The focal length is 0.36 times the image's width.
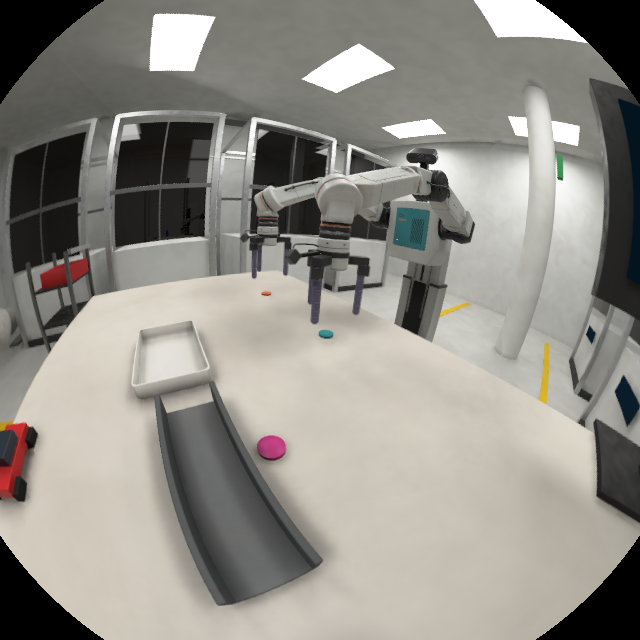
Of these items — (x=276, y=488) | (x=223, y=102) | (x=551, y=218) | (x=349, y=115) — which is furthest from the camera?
(x=349, y=115)

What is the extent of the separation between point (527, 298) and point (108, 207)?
4714 millimetres

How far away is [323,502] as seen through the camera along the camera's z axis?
19.1 centimetres

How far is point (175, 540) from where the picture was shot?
0.385 ft

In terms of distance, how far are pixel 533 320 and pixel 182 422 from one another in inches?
210.82

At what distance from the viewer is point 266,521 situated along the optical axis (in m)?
0.158

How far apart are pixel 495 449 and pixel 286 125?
11.612 ft

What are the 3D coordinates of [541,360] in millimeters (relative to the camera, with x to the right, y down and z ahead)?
(3053, 558, 2136)

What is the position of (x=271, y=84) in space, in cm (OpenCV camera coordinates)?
(-81.8, -397.0, 241.3)

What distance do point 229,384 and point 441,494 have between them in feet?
1.142

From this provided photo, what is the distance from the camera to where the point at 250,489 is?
0.622ft

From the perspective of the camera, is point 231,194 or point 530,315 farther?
point 231,194

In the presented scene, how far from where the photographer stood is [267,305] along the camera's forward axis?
0.706 metres

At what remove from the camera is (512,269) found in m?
3.480

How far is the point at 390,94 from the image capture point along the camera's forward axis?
2.480 meters

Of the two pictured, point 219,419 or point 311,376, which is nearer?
point 219,419

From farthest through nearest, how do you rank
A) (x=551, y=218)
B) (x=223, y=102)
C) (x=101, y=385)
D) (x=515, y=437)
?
(x=223, y=102), (x=551, y=218), (x=101, y=385), (x=515, y=437)

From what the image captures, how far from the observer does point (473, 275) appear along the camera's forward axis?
424.9 cm

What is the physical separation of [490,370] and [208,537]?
8.648ft

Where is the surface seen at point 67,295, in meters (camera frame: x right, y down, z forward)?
(-2.944, -0.286, 1.541)

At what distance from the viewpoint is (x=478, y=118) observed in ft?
7.612

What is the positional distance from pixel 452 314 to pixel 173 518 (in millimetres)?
4111

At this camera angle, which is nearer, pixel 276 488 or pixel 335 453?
pixel 276 488
